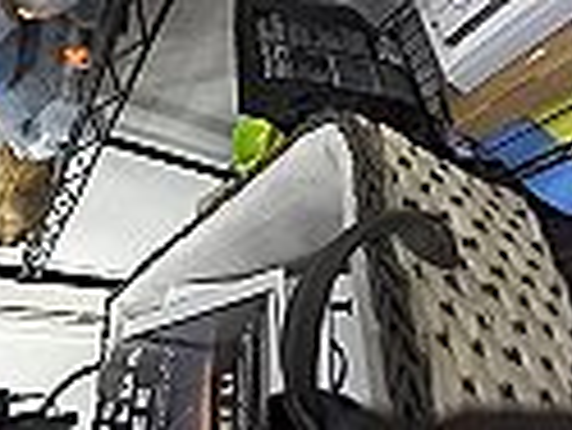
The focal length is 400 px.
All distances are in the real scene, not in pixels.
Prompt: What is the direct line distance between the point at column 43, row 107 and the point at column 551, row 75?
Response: approx. 50.4 centimeters

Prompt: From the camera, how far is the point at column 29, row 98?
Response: approx. 38.5 centimeters

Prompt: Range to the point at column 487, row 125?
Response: approx. 46.7 centimeters

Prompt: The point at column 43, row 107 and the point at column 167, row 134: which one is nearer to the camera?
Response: the point at column 43, row 107

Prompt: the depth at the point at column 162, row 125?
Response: approx. 87.6 centimeters

